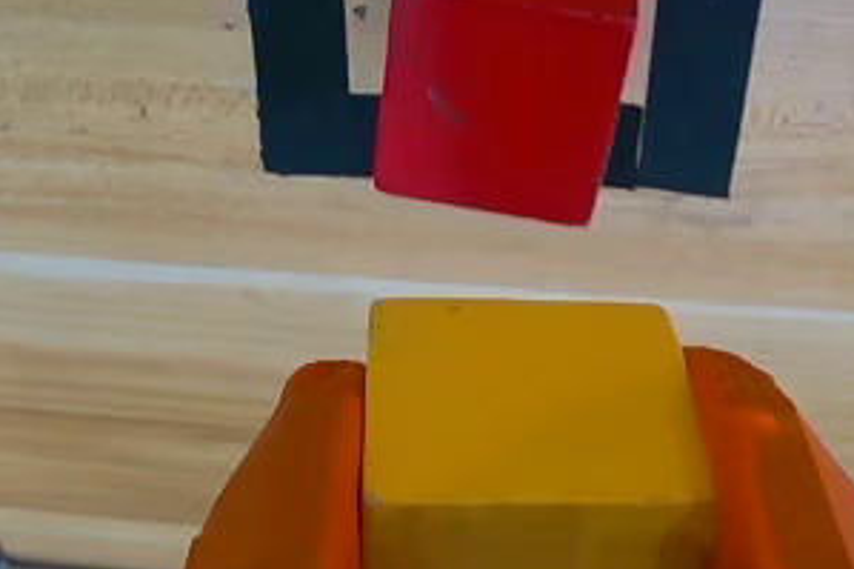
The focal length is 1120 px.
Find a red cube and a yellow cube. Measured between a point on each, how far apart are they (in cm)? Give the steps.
Red cube: pixel (512, 27), depth ~ 17.9 cm
Yellow cube: pixel (538, 478), depth ~ 12.2 cm
Offset in the image plane ~ 6.4 cm
Depth offset = 17.9 - 12.2 = 5.7 cm
Distance = sqrt(offset in the image plane**2 + depth offset**2) = sqrt(6.4**2 + 5.7**2) = 8.6 cm
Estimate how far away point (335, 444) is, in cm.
12.4
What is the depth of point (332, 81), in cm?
23.4
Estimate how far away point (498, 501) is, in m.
0.119
